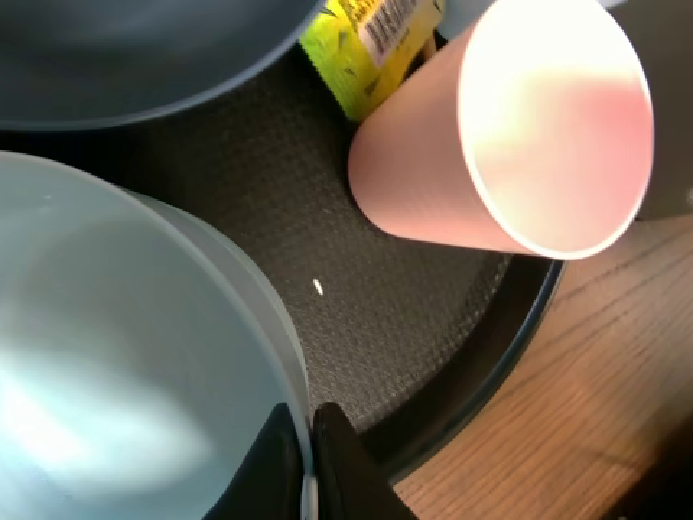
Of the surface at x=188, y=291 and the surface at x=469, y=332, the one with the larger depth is the surface at x=469, y=332.
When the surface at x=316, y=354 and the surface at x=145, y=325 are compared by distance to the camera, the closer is the surface at x=145, y=325.
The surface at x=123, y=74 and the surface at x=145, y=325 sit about 8.6 cm from each other.
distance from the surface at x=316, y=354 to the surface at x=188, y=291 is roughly 8.1 cm
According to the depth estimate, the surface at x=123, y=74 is 15.1 cm from the camera.
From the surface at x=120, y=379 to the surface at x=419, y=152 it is 10.9 cm.
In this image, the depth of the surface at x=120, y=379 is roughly 13.2 cm.
